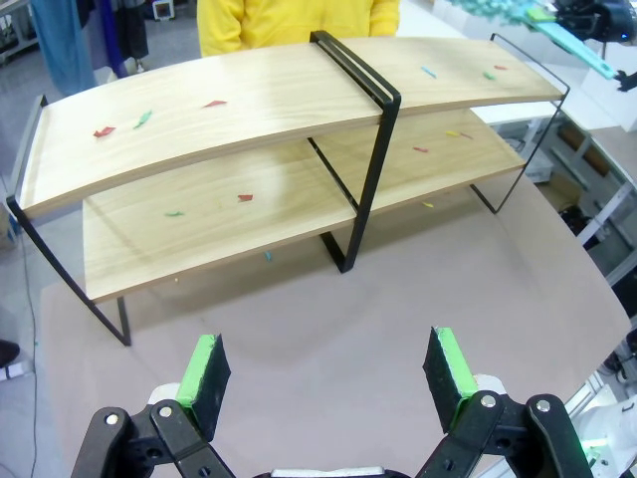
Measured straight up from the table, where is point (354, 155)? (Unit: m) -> It's 0.161 meters up.
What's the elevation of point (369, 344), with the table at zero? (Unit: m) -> Its height is 0.000 meters.
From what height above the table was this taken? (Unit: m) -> The camera is at 0.564 meters.
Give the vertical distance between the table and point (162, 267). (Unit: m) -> It's 0.161 meters up.
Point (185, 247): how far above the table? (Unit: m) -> It's 0.161 meters up.
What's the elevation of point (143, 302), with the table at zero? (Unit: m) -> Its height is 0.000 meters.
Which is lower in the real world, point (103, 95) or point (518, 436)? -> Point (103, 95) is lower.
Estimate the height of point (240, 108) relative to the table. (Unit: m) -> It's 0.342 meters up.
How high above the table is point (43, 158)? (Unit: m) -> It's 0.342 meters up.
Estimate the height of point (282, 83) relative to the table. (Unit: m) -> Its height is 0.341 meters.
